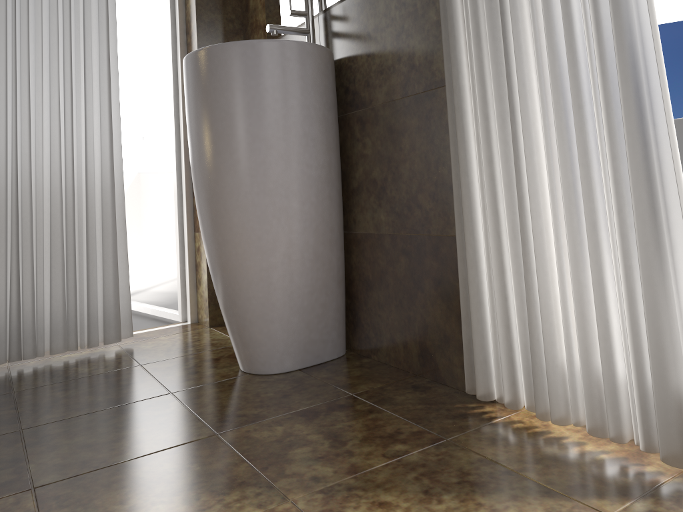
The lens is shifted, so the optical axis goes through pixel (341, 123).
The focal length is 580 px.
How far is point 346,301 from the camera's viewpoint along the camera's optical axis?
1757mm

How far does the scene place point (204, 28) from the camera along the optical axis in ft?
7.76

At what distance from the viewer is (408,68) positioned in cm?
151

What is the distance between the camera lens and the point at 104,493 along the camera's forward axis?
3.20ft

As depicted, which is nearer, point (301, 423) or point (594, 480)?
point (594, 480)

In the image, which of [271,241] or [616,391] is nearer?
[616,391]

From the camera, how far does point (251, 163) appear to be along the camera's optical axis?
152 centimetres

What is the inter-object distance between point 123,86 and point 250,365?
5.88 ft

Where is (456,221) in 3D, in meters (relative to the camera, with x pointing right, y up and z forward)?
(0.25, -0.22, 1.28)

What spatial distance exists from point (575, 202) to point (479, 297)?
32 cm

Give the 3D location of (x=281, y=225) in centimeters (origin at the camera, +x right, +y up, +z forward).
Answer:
(-16, -27, 153)

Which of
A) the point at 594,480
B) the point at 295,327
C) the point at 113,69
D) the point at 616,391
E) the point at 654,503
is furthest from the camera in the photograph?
the point at 113,69

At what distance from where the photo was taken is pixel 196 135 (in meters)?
1.60

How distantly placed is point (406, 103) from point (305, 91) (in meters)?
0.28

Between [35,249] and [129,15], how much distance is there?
1.36 metres

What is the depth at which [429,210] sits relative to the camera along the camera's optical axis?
4.71ft

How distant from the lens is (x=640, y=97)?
3.06 ft

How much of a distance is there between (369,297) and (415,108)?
576 millimetres

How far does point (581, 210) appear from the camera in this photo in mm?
1033

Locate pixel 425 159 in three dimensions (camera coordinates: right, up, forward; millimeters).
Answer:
(212, -89, 1448)

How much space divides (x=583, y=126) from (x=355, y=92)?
80 cm

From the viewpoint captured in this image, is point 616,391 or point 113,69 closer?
point 616,391

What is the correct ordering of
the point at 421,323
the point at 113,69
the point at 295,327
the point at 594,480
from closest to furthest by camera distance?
the point at 594,480, the point at 421,323, the point at 295,327, the point at 113,69
